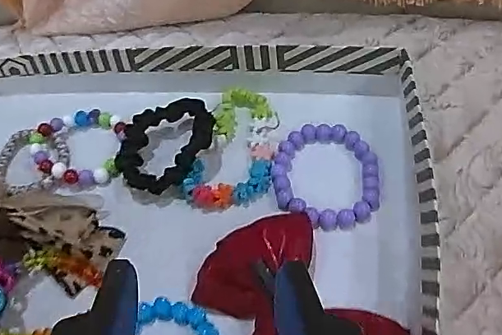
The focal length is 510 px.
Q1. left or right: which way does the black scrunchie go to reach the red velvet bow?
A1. right

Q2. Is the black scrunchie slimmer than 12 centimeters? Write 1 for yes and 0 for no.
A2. 1

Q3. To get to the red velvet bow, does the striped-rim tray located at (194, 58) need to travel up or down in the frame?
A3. down

